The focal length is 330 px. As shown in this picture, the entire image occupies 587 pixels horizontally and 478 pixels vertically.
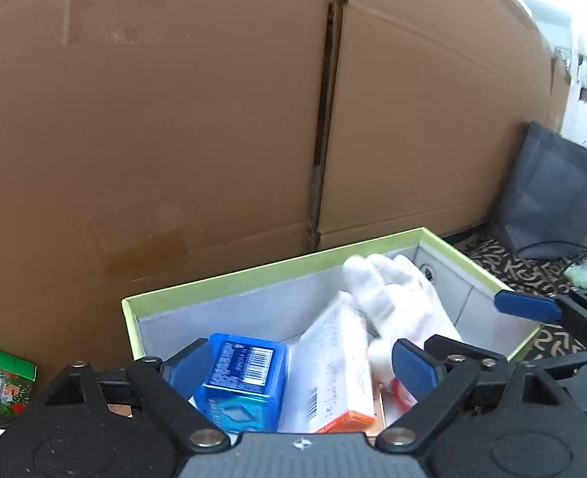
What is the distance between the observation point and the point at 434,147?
1.173 feet

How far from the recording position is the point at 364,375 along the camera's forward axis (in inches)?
7.37

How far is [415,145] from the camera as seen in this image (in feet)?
1.11

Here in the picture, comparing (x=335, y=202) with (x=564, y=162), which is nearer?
(x=335, y=202)

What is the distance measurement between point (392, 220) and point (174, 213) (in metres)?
0.25

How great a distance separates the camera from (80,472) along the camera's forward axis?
3.8cm

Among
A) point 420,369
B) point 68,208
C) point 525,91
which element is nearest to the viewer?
point 420,369

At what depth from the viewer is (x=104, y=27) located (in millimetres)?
141

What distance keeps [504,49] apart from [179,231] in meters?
0.52

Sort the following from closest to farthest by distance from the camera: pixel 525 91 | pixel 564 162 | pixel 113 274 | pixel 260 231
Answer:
pixel 113 274 < pixel 260 231 < pixel 564 162 < pixel 525 91

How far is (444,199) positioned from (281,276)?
0.30 metres

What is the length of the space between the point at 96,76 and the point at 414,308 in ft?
0.92

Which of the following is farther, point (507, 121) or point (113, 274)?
point (507, 121)

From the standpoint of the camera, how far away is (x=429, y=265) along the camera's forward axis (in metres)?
0.30

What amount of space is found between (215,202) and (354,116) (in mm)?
143

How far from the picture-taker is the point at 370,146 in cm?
30.3

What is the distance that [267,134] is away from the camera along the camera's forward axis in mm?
248

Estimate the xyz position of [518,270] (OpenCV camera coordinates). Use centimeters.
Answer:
(36.6, 4.6, 43.7)

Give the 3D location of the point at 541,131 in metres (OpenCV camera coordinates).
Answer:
(0.425, -0.197, 0.420)

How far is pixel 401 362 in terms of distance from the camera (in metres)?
0.12

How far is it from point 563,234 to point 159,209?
616 millimetres

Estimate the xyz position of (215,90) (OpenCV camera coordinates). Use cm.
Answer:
(-5.5, -10.4, 20.7)
